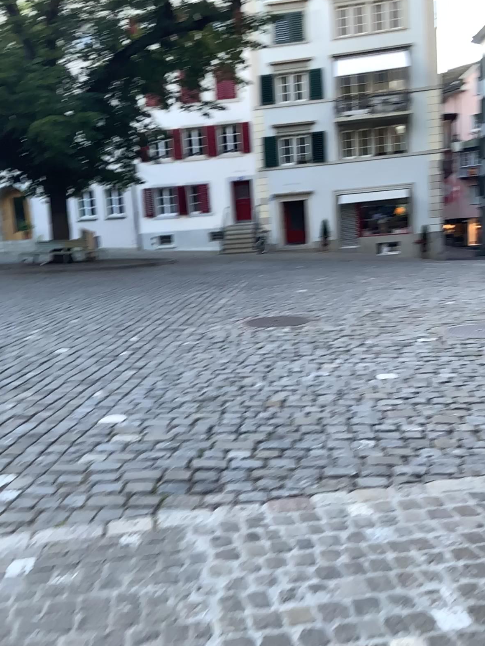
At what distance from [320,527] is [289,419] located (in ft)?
4.85

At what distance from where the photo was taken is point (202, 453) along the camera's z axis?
3649mm

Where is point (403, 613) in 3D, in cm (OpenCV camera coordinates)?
(51, 92, 208)

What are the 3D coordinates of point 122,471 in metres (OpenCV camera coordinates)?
(-0.63, 0.78, 3.43)

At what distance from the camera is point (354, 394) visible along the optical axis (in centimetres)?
459

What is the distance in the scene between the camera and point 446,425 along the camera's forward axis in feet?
12.7

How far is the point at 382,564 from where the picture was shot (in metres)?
2.38

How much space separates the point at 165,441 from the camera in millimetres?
3880

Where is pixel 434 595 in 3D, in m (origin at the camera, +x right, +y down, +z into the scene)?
(0.64, 0.90, 2.17)

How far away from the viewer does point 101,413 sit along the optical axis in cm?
446

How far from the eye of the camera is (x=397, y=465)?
10.9 ft

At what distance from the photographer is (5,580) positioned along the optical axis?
7.90 feet

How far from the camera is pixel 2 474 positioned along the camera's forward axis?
11.4 feet

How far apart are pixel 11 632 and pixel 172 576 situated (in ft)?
1.85

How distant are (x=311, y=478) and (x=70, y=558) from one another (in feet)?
4.03
